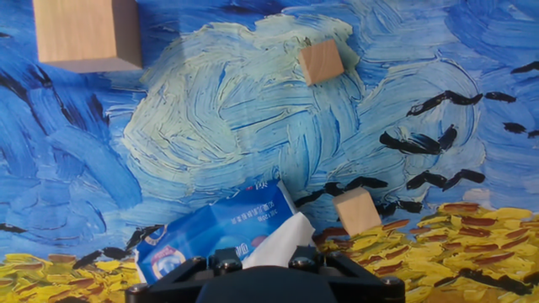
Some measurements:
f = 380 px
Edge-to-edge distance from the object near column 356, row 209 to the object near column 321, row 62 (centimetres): 9.8
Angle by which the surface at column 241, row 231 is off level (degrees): 20
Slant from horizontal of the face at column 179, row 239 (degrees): 15
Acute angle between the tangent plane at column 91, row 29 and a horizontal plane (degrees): 1
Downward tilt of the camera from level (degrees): 86
